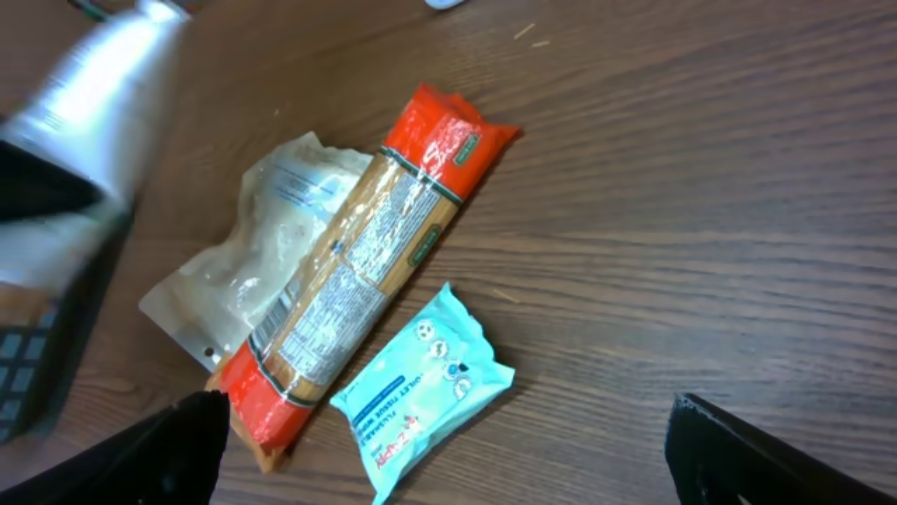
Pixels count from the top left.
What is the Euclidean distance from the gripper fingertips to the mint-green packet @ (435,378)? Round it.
18 centimetres
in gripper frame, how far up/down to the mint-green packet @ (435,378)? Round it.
11 centimetres down
